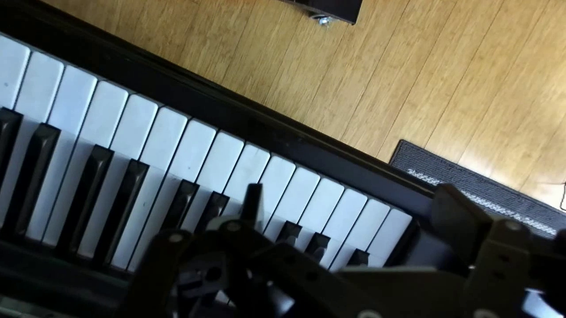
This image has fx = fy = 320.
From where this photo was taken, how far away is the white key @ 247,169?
267 mm.

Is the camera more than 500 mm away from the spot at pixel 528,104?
Yes.

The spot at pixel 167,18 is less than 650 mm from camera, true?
No.

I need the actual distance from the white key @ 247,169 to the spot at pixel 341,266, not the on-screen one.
124 mm.

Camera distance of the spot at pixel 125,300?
83 mm.

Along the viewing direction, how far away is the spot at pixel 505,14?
967 mm.

